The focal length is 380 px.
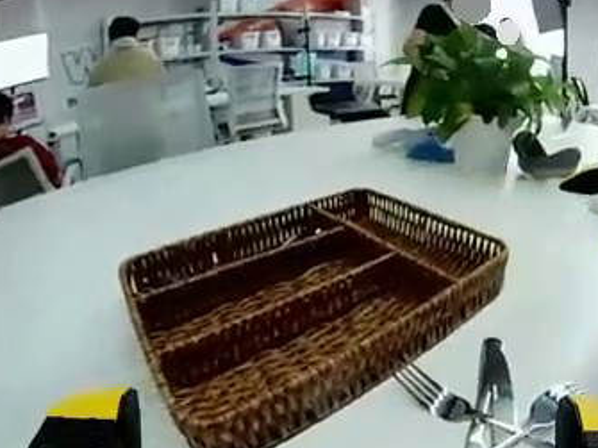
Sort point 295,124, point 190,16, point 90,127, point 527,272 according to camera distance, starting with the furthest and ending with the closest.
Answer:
1. point 190,16
2. point 295,124
3. point 90,127
4. point 527,272

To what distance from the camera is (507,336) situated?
301mm

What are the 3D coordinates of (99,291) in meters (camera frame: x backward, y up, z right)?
(-0.424, -0.085, -0.255)

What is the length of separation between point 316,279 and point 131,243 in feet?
1.017

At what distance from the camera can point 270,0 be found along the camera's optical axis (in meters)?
4.317

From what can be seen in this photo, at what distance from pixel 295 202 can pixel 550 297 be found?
43.0cm

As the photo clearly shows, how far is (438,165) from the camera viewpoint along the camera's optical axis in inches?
31.54

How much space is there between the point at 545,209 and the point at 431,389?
17.67 inches

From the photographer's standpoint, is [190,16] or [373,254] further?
[190,16]

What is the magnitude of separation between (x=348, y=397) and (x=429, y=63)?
673mm

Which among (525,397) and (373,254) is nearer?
(525,397)

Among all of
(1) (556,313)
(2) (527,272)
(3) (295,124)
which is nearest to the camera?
(1) (556,313)

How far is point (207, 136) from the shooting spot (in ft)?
3.897

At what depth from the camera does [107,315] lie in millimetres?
382

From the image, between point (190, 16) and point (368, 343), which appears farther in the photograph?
point (190, 16)

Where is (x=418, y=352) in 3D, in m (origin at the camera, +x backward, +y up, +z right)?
(-0.294, -0.110, 0.099)

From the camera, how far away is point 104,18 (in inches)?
140.66

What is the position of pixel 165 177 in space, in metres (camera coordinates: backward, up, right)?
(-0.844, 0.106, -0.318)

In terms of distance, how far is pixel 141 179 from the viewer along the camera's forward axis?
858 mm

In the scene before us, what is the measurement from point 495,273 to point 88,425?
35.9 centimetres

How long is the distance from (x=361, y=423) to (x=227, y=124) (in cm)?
282.0

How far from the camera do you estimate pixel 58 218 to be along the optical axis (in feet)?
2.195

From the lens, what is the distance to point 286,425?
231 mm
